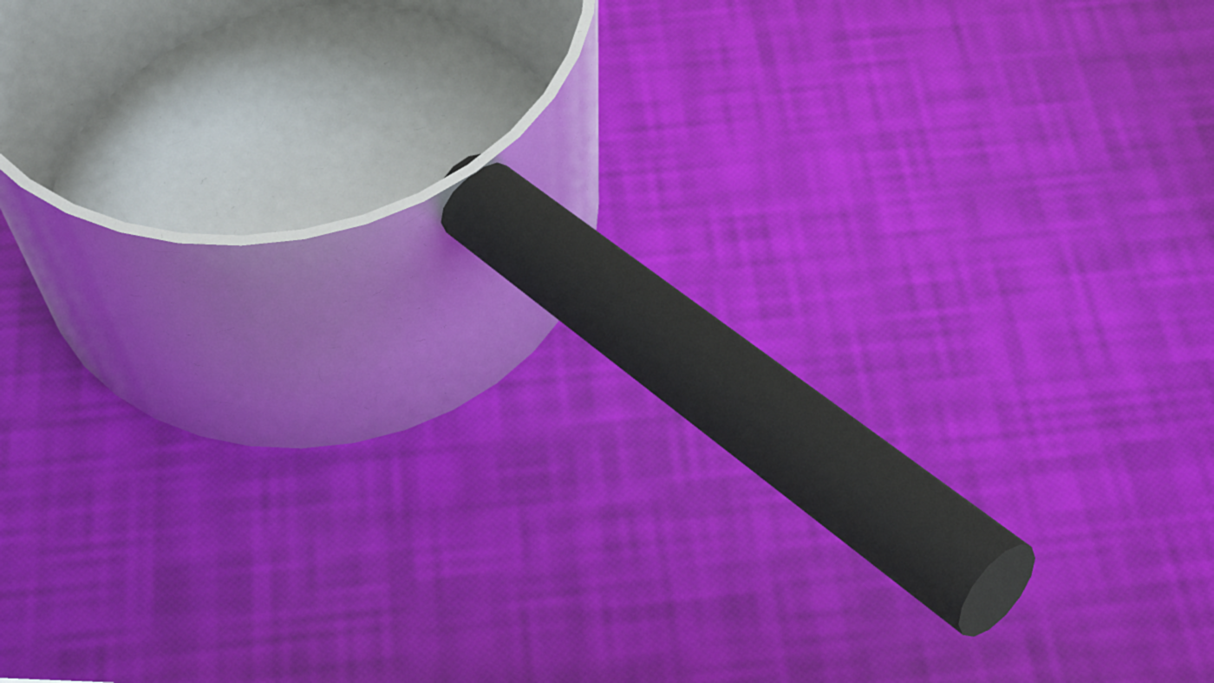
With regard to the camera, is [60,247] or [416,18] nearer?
[60,247]

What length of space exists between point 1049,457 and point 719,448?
8.9 centimetres

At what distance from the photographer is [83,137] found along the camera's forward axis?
2.050ft

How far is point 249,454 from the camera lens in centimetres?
56.5

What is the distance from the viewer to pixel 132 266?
19.71 inches

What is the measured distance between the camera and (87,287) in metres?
0.523

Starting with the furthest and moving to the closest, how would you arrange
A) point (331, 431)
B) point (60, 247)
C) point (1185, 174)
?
point (1185, 174)
point (331, 431)
point (60, 247)

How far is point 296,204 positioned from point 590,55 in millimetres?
120

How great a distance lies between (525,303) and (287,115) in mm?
117

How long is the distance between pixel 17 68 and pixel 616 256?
0.684 ft

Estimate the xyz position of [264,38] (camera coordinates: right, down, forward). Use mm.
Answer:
(-107, -94, 646)

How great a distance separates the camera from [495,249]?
1.596 feet

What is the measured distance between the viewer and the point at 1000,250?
597 millimetres

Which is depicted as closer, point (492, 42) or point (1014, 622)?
point (1014, 622)

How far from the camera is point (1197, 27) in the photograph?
0.644m

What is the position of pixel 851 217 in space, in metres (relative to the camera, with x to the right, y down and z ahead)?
(0.071, -0.036, 0.605)

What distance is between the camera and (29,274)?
60.1cm
